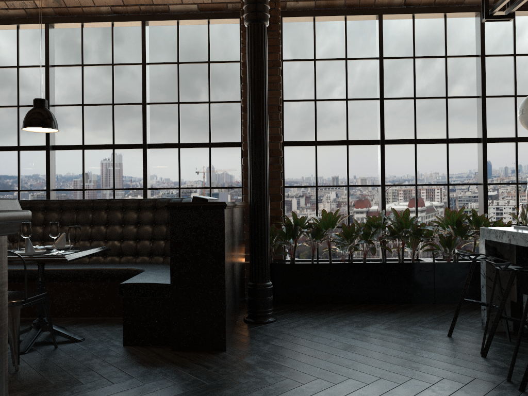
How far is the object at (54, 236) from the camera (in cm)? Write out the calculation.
Endpoints: (54, 221), (54, 252)
Real span: about 26.0 cm
Span in pixels = 252 - 221 = 31 px
Focal length: about 460 px
Distance from the camera = focal length * real span / span in pixels = 460 * 26.0 / 31 = 385.8 cm
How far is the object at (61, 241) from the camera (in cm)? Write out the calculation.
Endpoints: (62, 232), (62, 248)
Real span: about 14.3 cm
Span in pixels = 248 - 232 = 16 px
Distance from the camera = focal length * real span / span in pixels = 460 * 14.3 / 16 = 411.1 cm
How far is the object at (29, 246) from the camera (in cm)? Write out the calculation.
Endpoints: (25, 238), (45, 252)
Real span: about 19.5 cm
Span in pixels = sqrt((45 - 25)^2 + (252 - 238)^2) = 24 px
Distance from the camera = focal length * real span / span in pixels = 460 * 19.5 / 24 = 373.8 cm
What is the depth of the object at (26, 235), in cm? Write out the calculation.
Endpoints: (25, 222), (29, 253)
Real span: about 26.7 cm
Span in pixels = sqrt((29 - 25)^2 + (253 - 222)^2) = 31 px
Distance from the camera = focal length * real span / span in pixels = 460 * 26.7 / 31 = 396.2 cm
